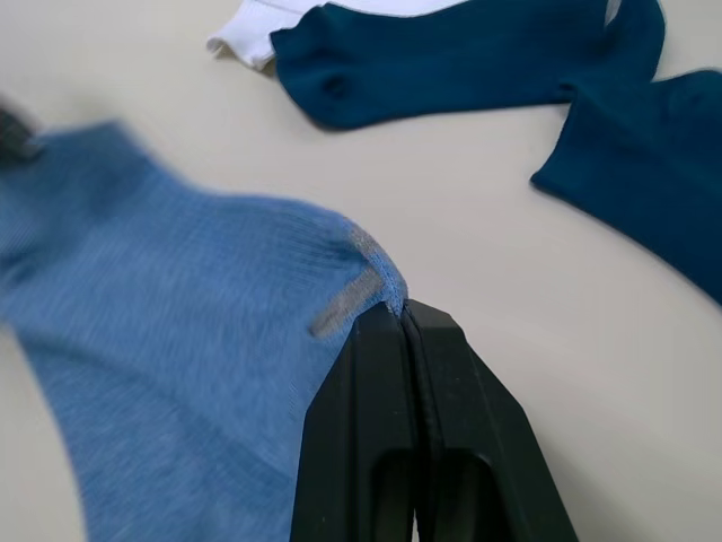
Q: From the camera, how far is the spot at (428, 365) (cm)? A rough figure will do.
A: 7 cm
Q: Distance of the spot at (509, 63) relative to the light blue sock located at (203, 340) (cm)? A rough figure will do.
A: 20 cm
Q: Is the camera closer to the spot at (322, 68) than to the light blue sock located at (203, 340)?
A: no
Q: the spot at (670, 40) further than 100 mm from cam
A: yes
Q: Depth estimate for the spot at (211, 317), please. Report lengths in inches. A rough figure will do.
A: 7 in
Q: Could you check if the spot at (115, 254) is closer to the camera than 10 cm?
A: no
